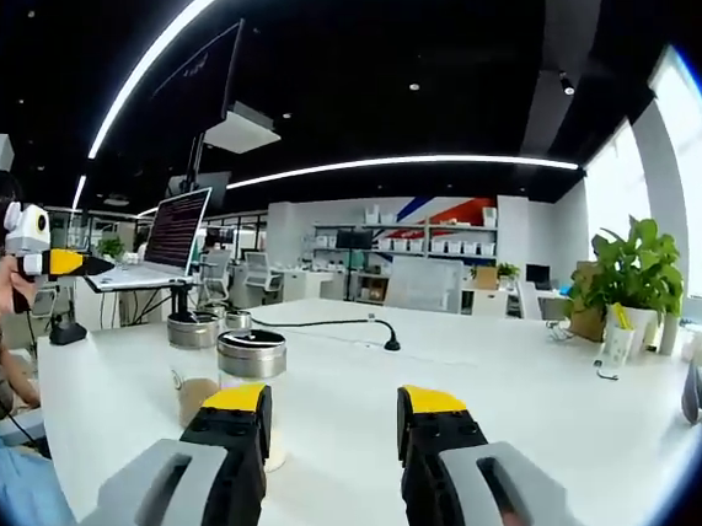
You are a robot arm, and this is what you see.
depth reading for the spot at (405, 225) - 17 feet
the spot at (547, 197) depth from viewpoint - 13 feet
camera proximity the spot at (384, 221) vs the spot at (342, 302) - The spot at (342, 302)
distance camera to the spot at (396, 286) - 5 feet
